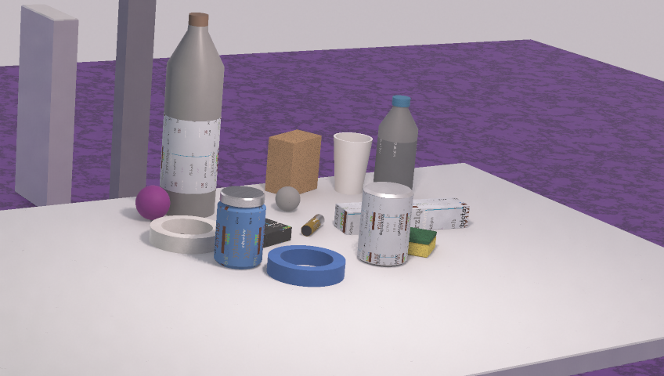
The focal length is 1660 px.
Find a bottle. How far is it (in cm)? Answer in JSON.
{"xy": [397, 145], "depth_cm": 270.8}
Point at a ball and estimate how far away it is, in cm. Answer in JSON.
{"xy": [153, 202], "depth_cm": 250.0}
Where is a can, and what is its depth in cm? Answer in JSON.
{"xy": [384, 224], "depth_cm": 238.7}
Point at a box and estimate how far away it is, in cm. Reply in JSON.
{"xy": [293, 161], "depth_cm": 269.2}
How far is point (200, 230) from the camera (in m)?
2.472
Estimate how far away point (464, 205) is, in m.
2.618
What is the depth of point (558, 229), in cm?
266.7
